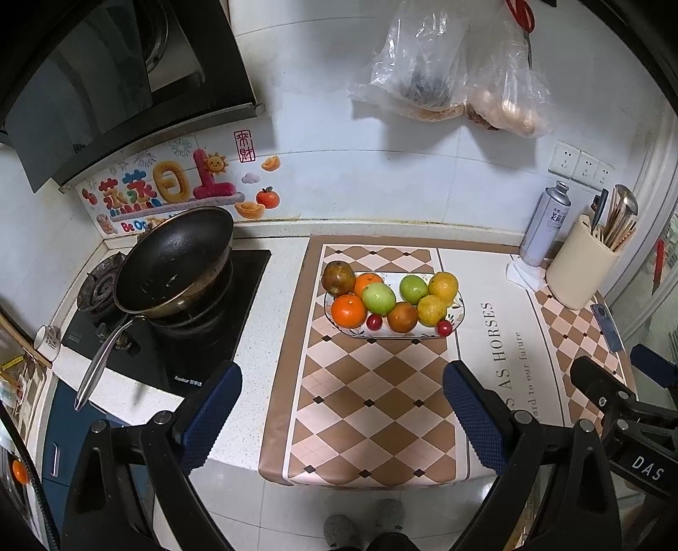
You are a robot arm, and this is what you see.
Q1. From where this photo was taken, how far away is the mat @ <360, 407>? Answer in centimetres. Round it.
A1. 39 cm.

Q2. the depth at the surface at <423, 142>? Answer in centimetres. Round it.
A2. 46 cm.

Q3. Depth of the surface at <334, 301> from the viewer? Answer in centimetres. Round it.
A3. 46 cm.

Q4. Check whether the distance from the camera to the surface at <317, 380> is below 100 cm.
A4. Yes.

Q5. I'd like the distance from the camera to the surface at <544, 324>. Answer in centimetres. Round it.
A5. 45 cm.

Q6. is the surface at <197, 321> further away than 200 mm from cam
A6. Yes.

